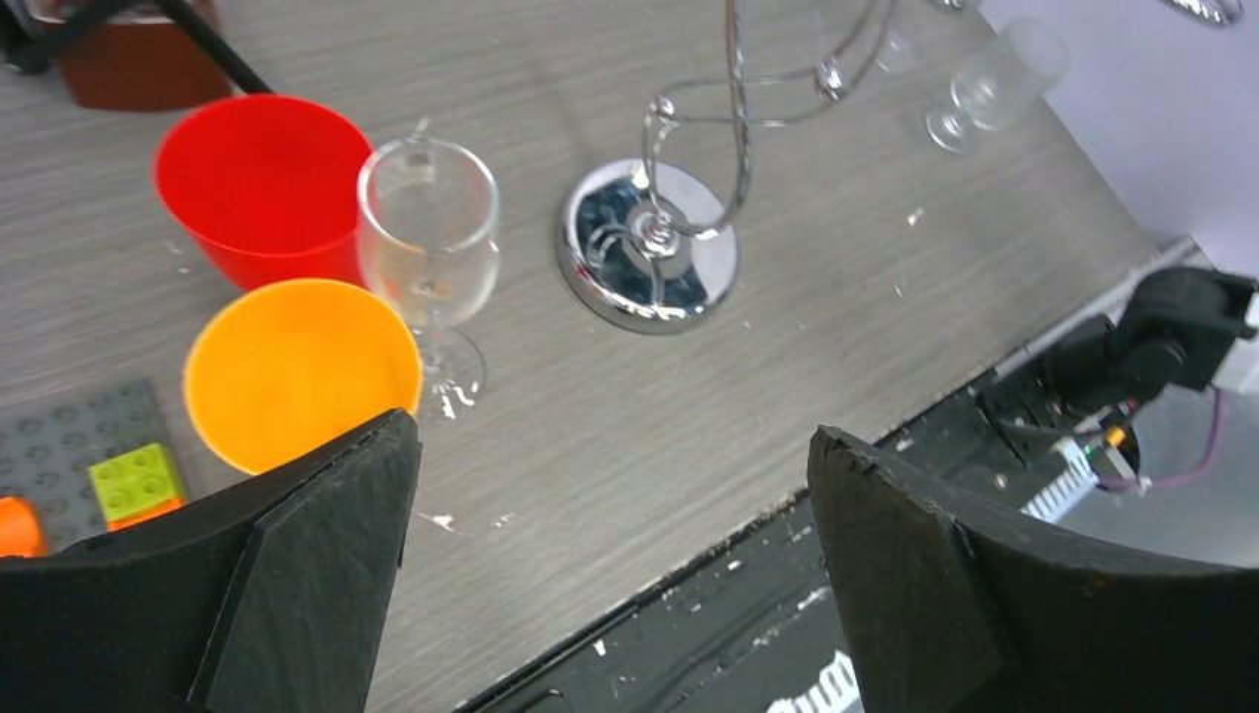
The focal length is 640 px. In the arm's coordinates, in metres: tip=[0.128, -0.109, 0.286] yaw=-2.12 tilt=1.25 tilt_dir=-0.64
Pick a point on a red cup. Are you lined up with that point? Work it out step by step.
Red cup: at (265, 155)
Spot straight below the gripper: (498, 543)
Offset right in the picture ≈ -0.135 m
Offset up in the picture ≈ 0.163 m
Picture right, in the arm's axes = (cos(yaw), sin(yaw)) = (cos(-2.12), sin(-2.12)) = (-0.522, -0.853)
Picture up, in the arm's axes = (-sin(yaw), cos(yaw)) = (0.853, -0.522)
Move = offset right · picture right + offset up · picture up = -0.135 · (-0.522, -0.853) + 0.163 · (0.853, -0.522) = (0.210, 0.030) m
Goal = tip + move = (0.128, -0.109) + (0.210, 0.030) = (0.338, -0.079) m
Length of the move = √(0.210² + 0.030²) = 0.212 m
Lined up (within 0.02 m)? 0.212 ≥ 0.02, so no
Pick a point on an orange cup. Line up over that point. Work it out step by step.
Orange cup: at (303, 357)
Spot straight below the gripper: (498, 543)
Offset right in the picture ≈ -0.104 m
Offset up in the picture ≈ 0.068 m
Picture right, in the arm's axes = (cos(yaw), sin(yaw)) = (cos(-2.12), sin(-2.12)) = (-0.522, -0.853)
Picture up, in the arm's axes = (-sin(yaw), cos(yaw)) = (0.853, -0.522)
Move = offset right · picture right + offset up · picture up = -0.104 · (-0.522, -0.853) + 0.068 · (0.853, -0.522) = (0.112, 0.053) m
Goal = tip + move = (0.128, -0.109) + (0.112, 0.053) = (0.240, -0.056) m
Length of the move = √(0.112² + 0.053²) = 0.124 m
Lined up before the move (within 0.02 m)? 0.124 ≥ 0.02, so no
